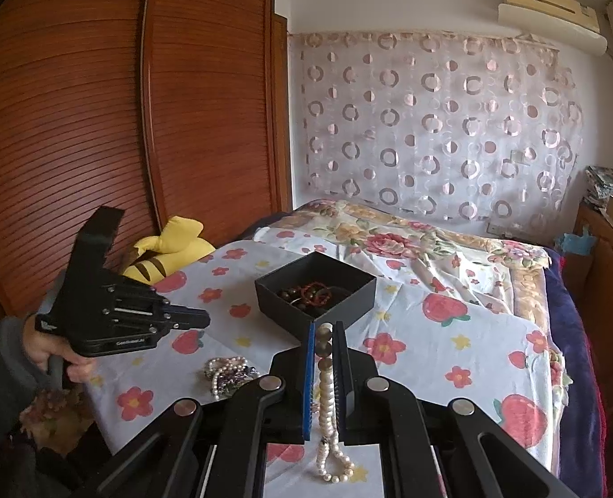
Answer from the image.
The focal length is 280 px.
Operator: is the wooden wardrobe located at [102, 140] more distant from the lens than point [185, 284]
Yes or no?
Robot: yes
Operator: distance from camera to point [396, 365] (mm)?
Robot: 305
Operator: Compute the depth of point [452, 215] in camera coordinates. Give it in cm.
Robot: 191.6
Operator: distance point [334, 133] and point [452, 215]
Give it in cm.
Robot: 116.9
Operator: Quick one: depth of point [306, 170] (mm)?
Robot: 2430
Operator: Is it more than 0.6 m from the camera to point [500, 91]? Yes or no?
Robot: yes
